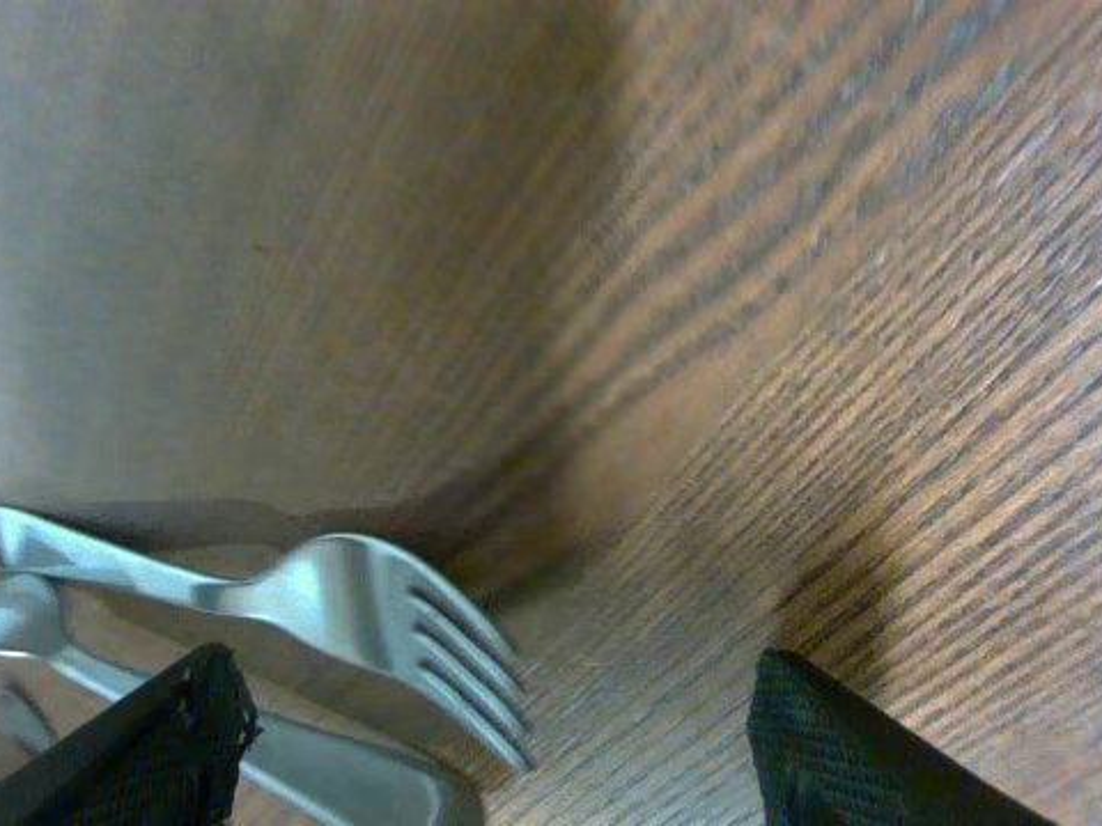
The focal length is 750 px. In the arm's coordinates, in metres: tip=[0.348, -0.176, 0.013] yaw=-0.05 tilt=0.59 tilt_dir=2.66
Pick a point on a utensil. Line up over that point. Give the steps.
Utensil: at (354, 783)
Spot straight below the gripper: (572, 613)
Error right in the image ≈ -0.042 m
Error up in the image ≈ -0.043 m
Image right, in the arm's axes = (cos(yaw), sin(yaw)) = (cos(-0.05), sin(-0.05)) = (0.999, -0.050)
Image up, in the arm's axes = (-sin(yaw), cos(yaw)) = (0.050, 0.999)
Move = error right · image right + error up · image up = -0.042 · (0.999, -0.050) + (-0.043) · (0.050, 0.999) = (-0.044, -0.041) m
Goal = tip + move = (0.348, -0.176) + (-0.044, -0.041) = (0.304, -0.217) m
Distance to move = √((-0.044)² + (-0.041)²) = 0.060 m
Lined up before the move (within 0.02 m)? 0.060 ≥ 0.02, so no
